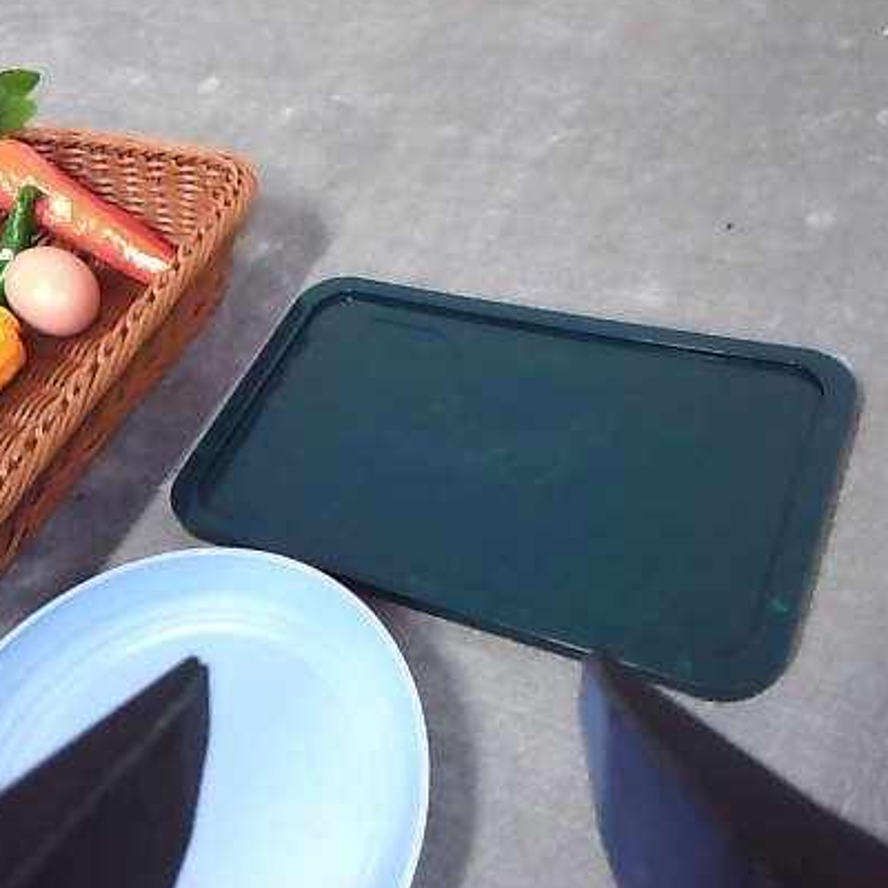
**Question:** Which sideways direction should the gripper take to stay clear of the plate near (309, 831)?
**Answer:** right

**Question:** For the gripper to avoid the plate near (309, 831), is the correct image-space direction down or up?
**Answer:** up

